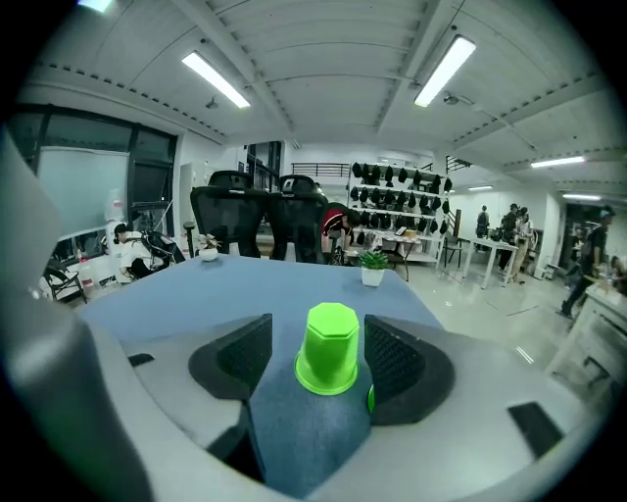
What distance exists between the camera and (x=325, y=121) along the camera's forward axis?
2.58m

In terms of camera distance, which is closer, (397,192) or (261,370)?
(261,370)

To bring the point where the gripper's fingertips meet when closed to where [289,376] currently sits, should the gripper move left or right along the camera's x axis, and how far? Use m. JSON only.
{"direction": "left", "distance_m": 0.024}

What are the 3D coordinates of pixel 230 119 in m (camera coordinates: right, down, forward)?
(-1.844, -2.693, 2.291)

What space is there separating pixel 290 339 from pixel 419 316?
23.7cm

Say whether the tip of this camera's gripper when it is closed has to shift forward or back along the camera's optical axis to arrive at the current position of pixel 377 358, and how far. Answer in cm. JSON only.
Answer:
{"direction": "back", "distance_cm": 3.5}

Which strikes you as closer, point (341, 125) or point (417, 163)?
point (341, 125)

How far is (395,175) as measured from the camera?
7.520 feet

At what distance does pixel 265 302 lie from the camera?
0.27m

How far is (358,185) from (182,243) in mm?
3371

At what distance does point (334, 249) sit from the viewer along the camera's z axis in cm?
135.1

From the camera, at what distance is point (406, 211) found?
8.023 feet

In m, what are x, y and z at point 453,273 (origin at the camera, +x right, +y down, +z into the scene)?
(2.760, 0.557, 2.357)

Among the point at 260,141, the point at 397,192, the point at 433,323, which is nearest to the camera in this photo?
the point at 433,323

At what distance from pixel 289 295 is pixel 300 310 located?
0.05 m

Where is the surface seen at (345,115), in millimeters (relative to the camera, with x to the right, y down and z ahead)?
(548, -2570, 2323)

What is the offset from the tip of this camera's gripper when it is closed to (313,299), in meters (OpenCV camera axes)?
(0.000, 0.056, 0.182)

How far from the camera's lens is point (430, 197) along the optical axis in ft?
7.39

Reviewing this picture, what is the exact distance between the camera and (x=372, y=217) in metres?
2.48

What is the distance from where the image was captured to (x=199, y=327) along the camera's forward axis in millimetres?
175

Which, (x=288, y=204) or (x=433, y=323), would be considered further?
(x=288, y=204)

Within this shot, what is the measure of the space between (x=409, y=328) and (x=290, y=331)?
0.18 m

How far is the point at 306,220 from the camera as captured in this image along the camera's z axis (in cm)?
107.1

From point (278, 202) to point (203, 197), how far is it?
1.654 ft

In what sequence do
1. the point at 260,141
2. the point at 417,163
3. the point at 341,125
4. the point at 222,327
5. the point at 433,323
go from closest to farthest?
the point at 222,327, the point at 433,323, the point at 341,125, the point at 260,141, the point at 417,163

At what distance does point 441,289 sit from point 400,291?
235.1 cm

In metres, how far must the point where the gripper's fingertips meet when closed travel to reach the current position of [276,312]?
0.16
